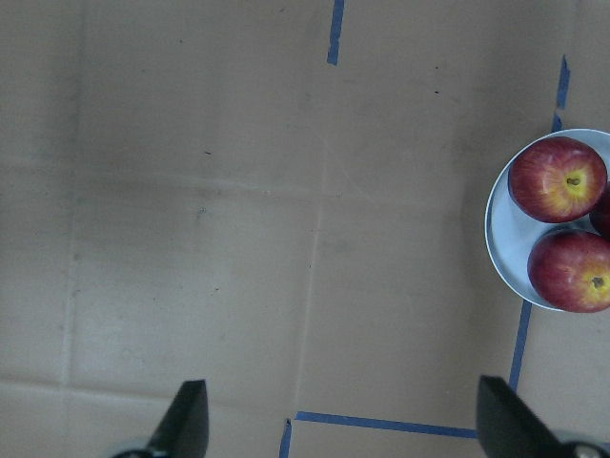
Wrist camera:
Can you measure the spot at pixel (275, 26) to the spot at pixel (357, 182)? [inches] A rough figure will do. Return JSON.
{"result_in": 7}
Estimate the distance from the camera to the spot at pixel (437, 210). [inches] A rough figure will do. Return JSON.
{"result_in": 18}
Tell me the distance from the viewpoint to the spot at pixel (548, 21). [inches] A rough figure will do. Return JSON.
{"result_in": 17}
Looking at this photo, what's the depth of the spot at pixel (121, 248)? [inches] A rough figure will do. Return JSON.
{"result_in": 18}
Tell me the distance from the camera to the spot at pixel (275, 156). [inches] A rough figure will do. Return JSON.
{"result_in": 18}
